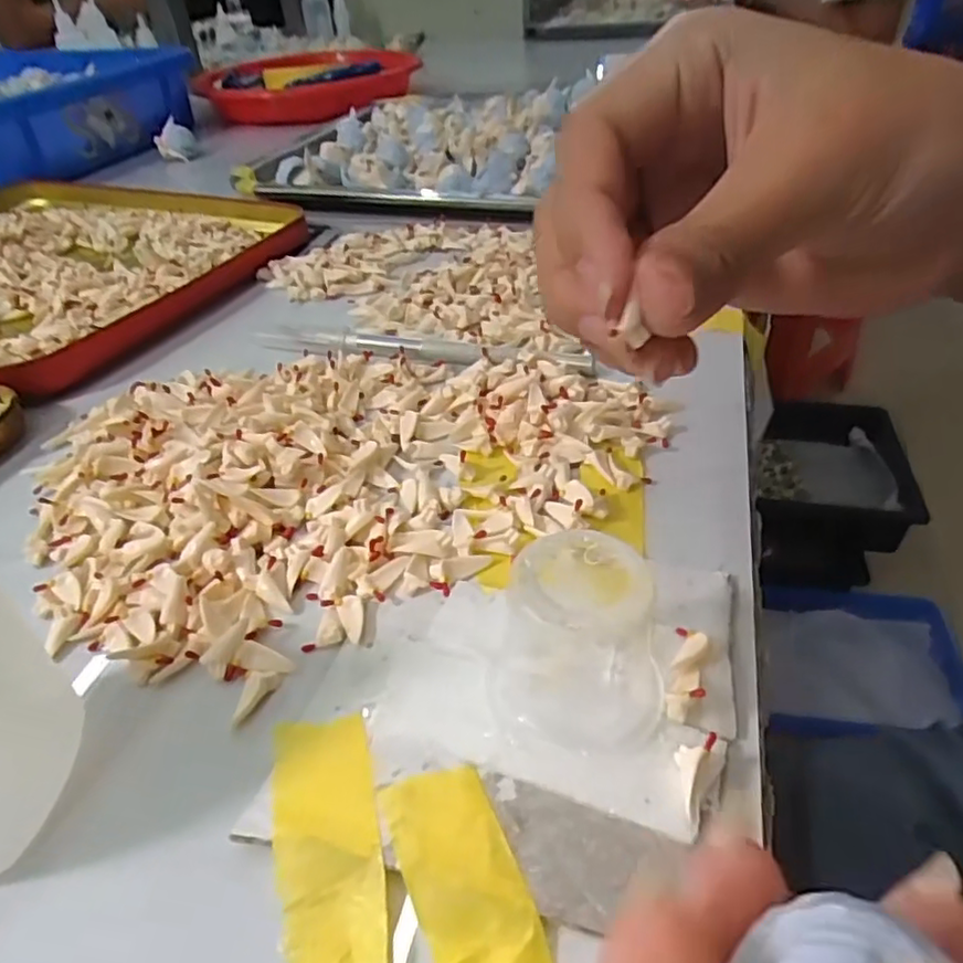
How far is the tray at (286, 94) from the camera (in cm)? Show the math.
Edge pixels: (192, 85), (420, 67)
Physical size ≈ 22.8 cm
Apparent size = sqrt((420 - 192)^2 + (85 - 67)^2) = 229 px
Focal length ≈ 690 px
Depth = focal length * physical size / apparent size = 690 * 22.8 / 229 = 68.7 cm
